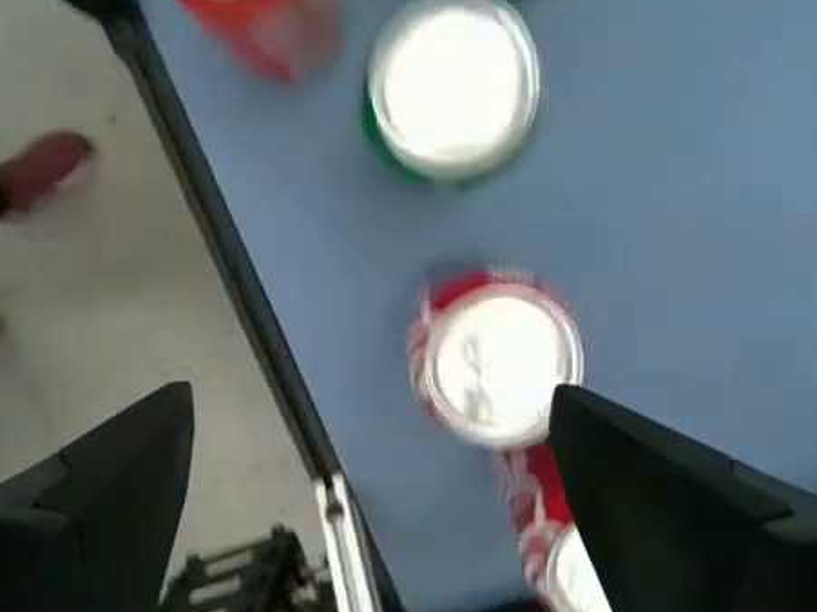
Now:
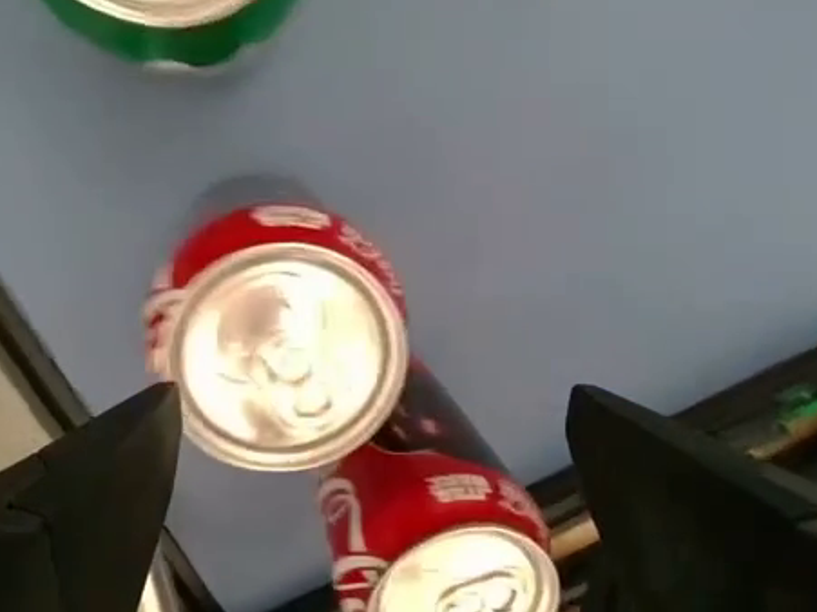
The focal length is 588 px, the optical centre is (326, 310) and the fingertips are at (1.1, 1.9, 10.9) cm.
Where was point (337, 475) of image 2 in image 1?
[527, 471]
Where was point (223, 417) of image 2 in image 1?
[454, 398]
